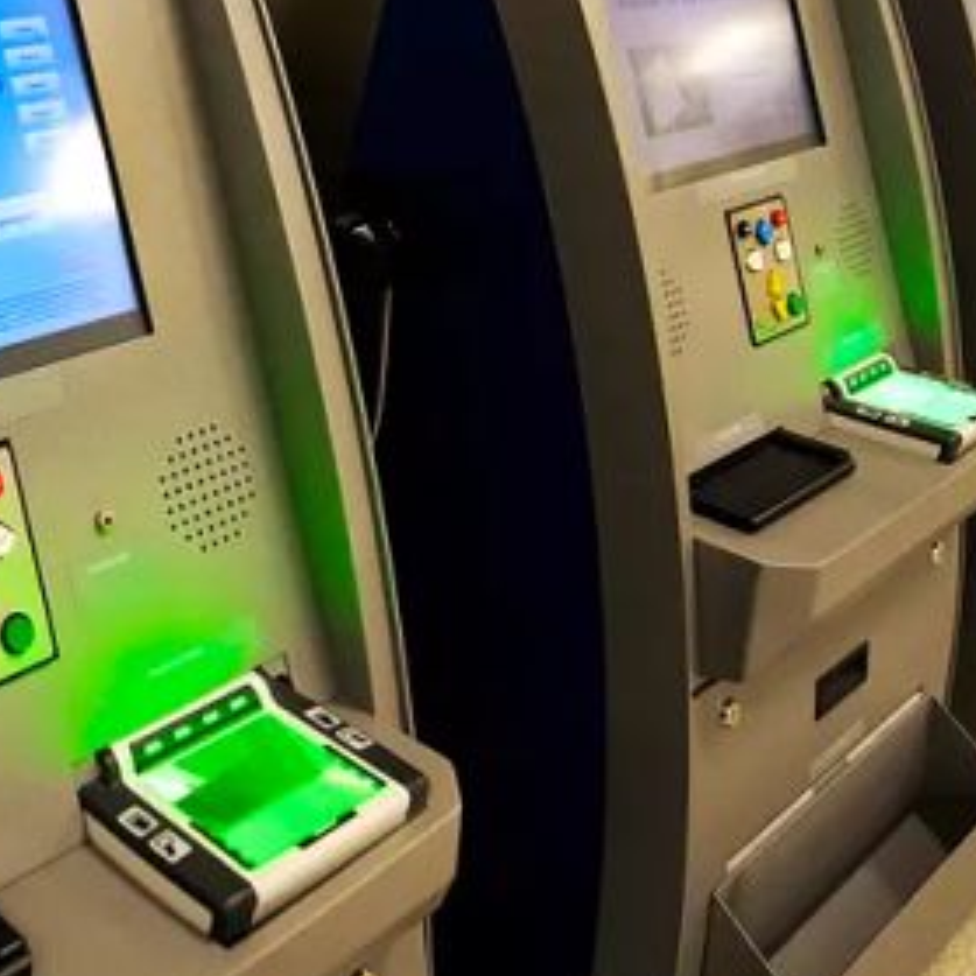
Q: What's the range from the camera to the black tray at (767,481)? Report lengths in feet.
A: 5.0 ft
